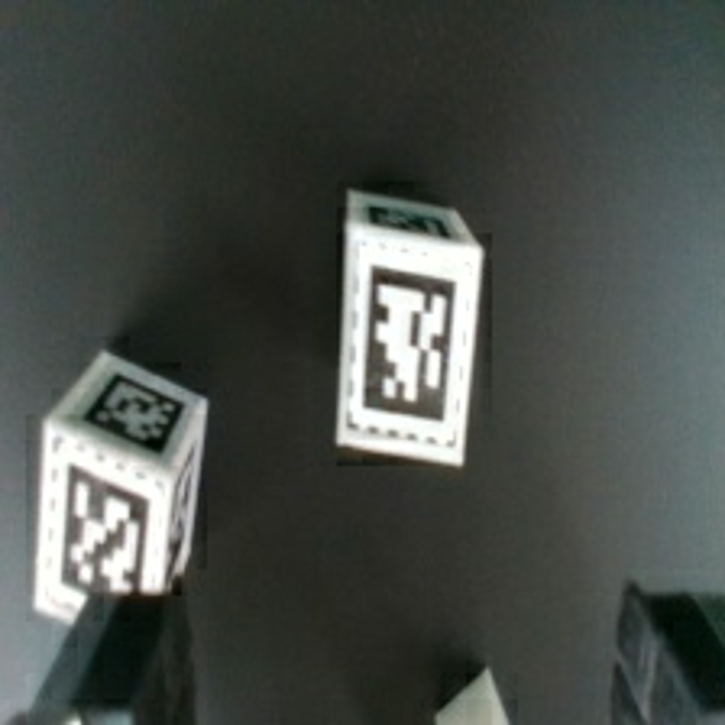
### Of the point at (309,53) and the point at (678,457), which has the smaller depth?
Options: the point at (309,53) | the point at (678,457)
the point at (309,53)

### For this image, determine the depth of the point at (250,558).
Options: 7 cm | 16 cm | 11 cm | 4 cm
16 cm

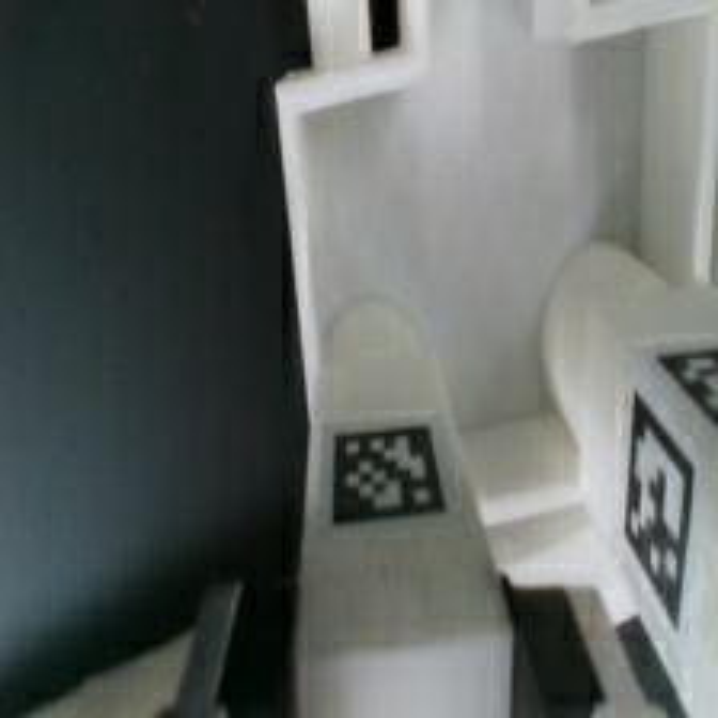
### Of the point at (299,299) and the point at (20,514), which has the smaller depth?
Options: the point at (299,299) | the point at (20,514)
the point at (299,299)

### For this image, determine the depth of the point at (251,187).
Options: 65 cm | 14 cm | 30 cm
14 cm

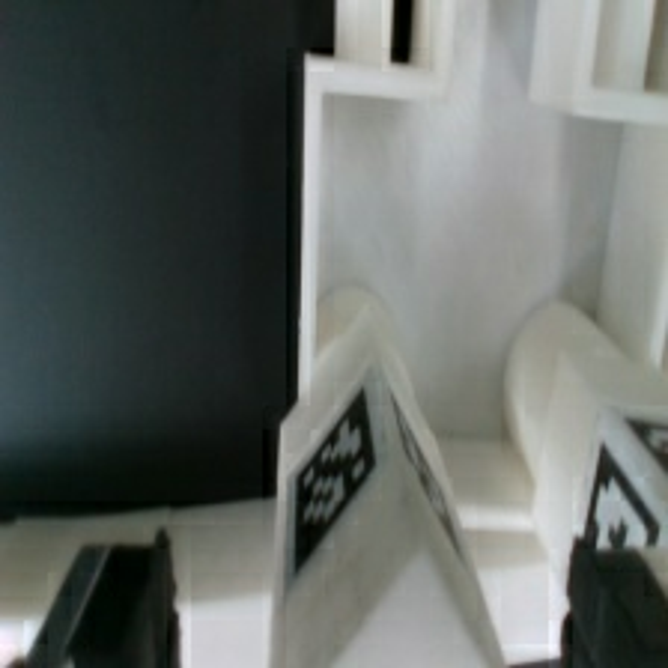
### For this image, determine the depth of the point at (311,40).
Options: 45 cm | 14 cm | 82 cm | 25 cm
14 cm

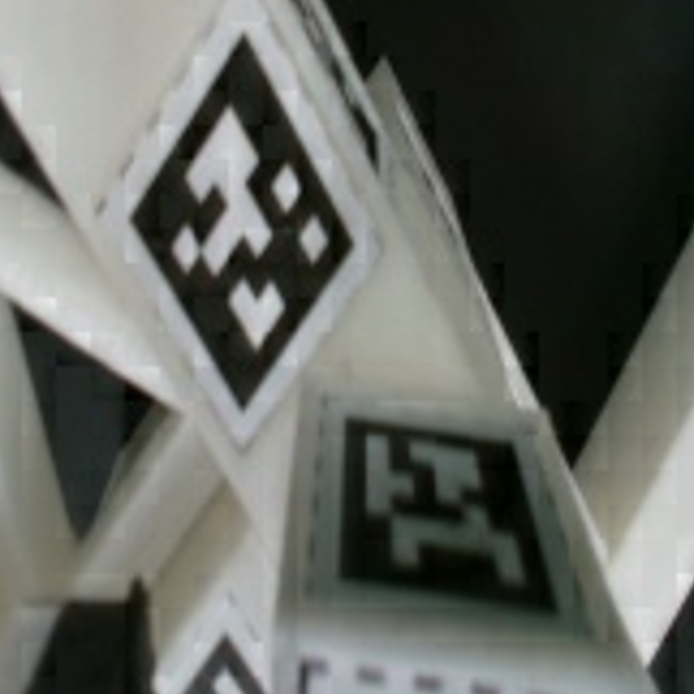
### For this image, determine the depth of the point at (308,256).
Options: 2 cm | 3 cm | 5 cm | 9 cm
9 cm

